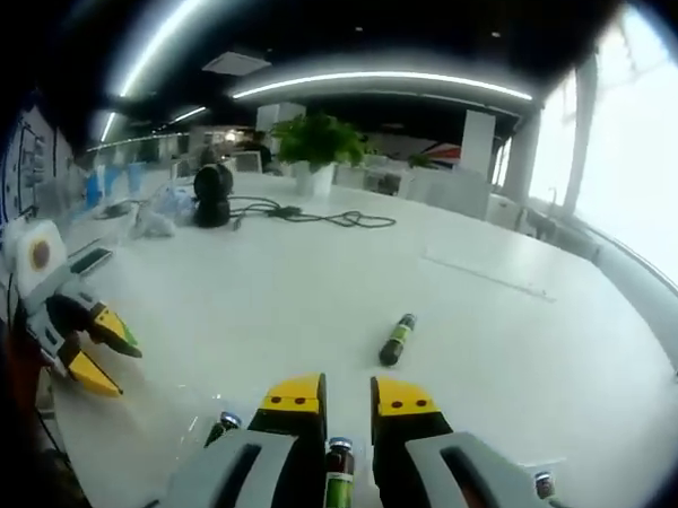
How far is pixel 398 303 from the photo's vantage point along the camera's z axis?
28.9 cm

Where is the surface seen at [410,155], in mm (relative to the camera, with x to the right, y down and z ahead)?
(1488, -2106, 4583)

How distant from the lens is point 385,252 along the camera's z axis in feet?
1.43

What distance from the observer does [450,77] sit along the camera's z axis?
2.73 meters

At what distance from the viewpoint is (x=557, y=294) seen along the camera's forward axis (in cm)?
33.3

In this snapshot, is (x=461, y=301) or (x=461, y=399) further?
(x=461, y=301)

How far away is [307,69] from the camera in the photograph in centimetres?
338.1

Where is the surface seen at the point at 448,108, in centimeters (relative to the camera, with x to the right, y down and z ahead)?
(222.0, -308.1, 394.6)

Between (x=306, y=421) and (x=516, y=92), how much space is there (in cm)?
451.7

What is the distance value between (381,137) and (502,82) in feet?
9.19

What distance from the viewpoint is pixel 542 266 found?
462 mm

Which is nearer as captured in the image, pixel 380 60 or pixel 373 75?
pixel 380 60

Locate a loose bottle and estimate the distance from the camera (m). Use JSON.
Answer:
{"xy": [397, 339], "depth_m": 0.204}

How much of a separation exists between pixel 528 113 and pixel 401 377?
525.5 centimetres

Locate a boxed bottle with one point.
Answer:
(338, 474)

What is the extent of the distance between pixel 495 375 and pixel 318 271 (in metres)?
0.27

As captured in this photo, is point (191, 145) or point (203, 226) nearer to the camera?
point (203, 226)

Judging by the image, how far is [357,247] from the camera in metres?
0.44

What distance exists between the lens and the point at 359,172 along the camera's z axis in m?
3.94
